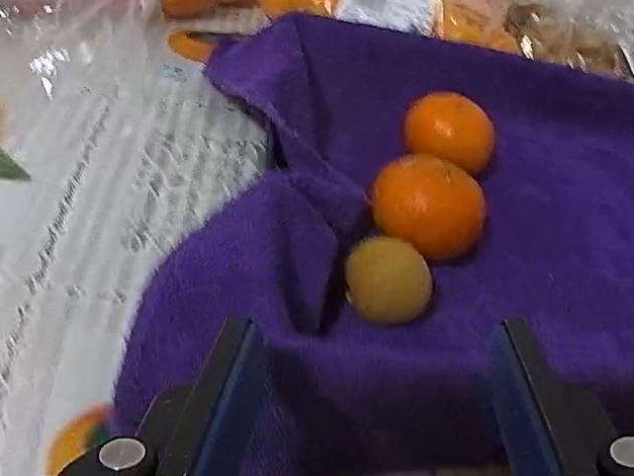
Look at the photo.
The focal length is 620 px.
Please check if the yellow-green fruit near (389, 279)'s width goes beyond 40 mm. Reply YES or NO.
NO.
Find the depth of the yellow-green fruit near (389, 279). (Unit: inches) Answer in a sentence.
The depth of the yellow-green fruit near (389, 279) is 7.4 in.
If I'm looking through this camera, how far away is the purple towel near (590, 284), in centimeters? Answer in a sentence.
The purple towel near (590, 284) has a depth from the camera of 23.9 cm.
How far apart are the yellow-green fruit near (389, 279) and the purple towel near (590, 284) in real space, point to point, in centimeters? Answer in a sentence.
A string stretched from the yellow-green fruit near (389, 279) to the purple towel near (590, 284) would measure 9.7 cm.
